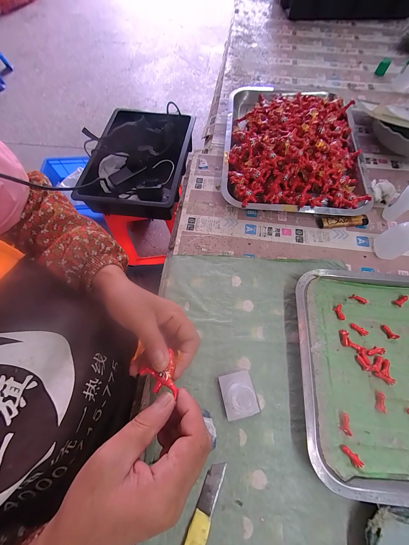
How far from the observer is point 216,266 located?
1.153ft

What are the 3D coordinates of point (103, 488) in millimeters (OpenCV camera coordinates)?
(-72, 153, 153)

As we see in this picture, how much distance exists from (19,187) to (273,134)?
39.8cm

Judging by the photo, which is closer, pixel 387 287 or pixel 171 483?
pixel 171 483

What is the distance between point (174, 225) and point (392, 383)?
398mm

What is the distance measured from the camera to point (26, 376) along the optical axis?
0.661 feet

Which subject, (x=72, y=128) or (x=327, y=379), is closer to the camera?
(x=327, y=379)

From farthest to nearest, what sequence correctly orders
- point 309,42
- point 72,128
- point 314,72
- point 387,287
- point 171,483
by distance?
point 72,128 > point 309,42 > point 314,72 > point 387,287 > point 171,483

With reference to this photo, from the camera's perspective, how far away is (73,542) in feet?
0.470

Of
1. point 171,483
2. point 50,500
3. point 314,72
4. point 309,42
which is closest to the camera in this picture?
point 171,483

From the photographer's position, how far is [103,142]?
0.727 metres

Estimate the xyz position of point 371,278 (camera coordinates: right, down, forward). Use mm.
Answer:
(244, 9, 316)

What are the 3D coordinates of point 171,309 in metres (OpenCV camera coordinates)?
(-0.039, 0.044, 0.258)

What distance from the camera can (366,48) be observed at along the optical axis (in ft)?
2.026

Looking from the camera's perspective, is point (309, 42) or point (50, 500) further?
point (309, 42)

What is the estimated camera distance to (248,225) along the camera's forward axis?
38.3 centimetres

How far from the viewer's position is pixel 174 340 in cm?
25.4

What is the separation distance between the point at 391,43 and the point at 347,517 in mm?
1076

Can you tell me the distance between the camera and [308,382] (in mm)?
266

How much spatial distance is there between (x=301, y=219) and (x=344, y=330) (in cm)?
19.8

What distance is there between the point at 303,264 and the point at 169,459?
30.3cm

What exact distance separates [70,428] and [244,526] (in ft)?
0.699

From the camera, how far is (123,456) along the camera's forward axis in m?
0.166
